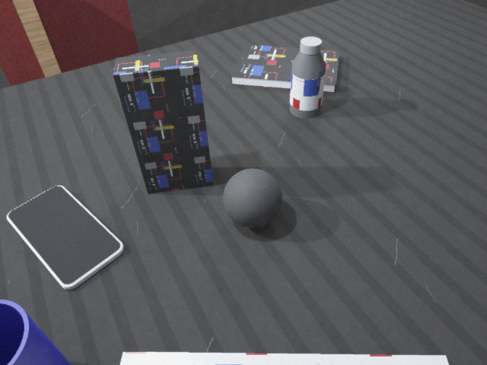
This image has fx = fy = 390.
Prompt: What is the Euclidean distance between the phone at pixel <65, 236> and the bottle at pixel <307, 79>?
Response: about 39.0 cm

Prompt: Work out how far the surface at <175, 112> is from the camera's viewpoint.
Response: about 43.9 cm

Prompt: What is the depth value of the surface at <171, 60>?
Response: about 41.5 cm

